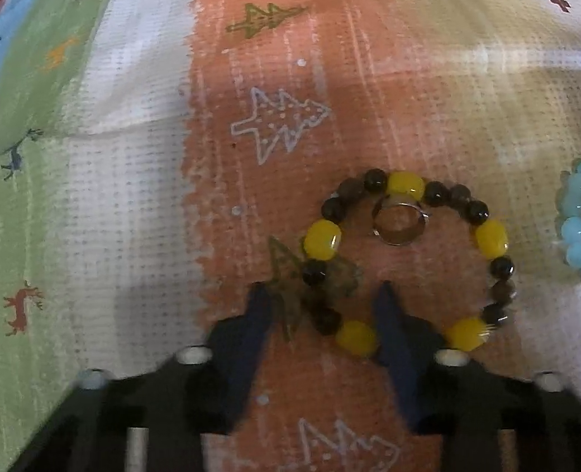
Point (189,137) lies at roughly 0.14 m from the camera.
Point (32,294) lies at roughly 0.13 m from the camera.
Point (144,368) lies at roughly 0.11 m from the camera.
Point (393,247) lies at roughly 0.12 m from the camera.
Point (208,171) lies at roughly 0.13 m from the camera.
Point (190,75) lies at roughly 0.14 m from the camera.
